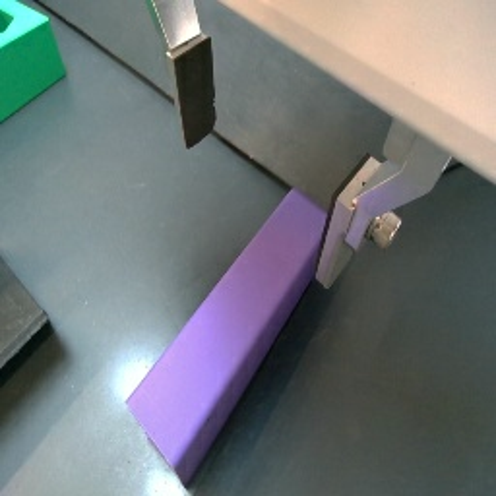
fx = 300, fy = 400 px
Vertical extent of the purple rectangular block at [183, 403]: 59 millimeters.
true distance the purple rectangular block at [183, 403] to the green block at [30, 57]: 347 millimeters.
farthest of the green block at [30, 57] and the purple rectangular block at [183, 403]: The green block.
